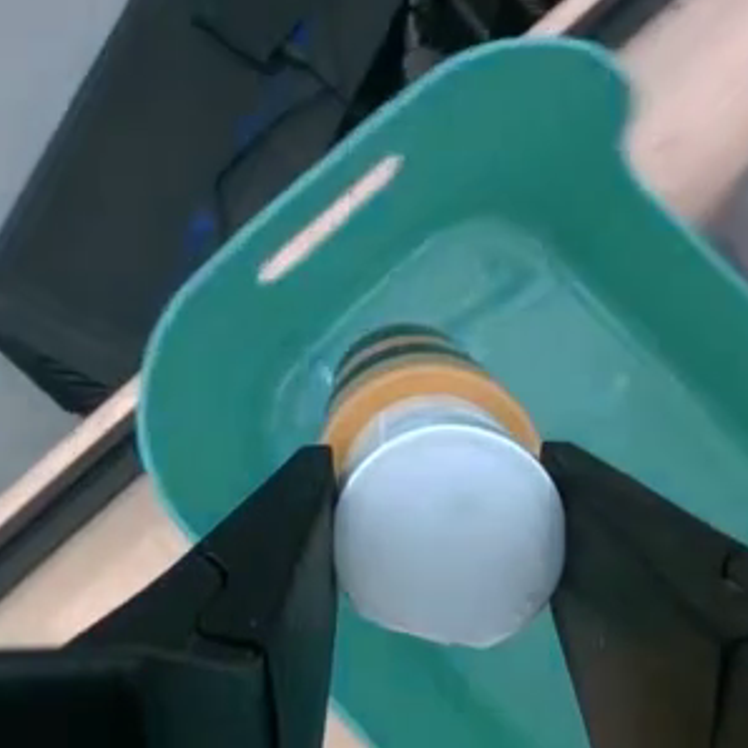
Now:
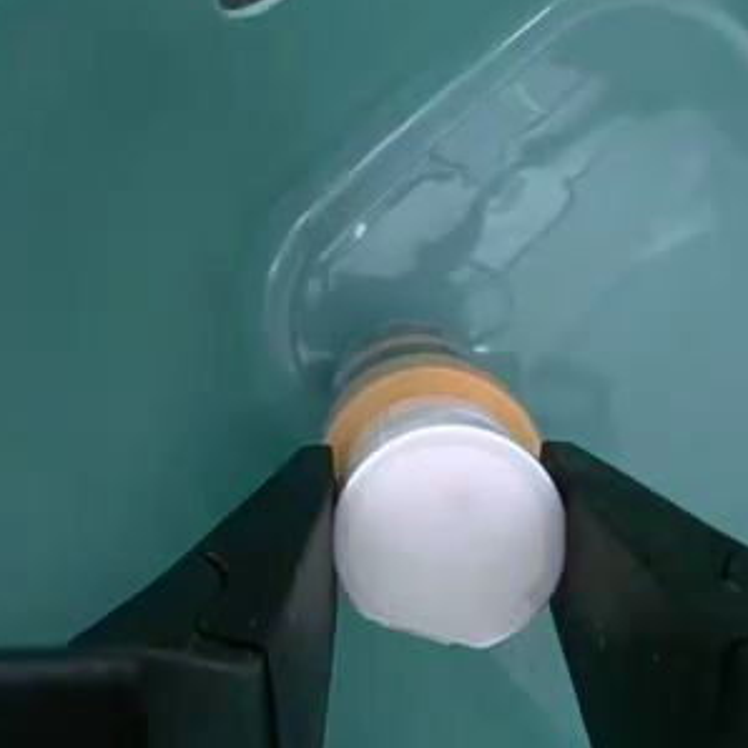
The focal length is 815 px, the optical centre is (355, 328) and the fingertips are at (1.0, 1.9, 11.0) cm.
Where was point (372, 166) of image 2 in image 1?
[334, 337]
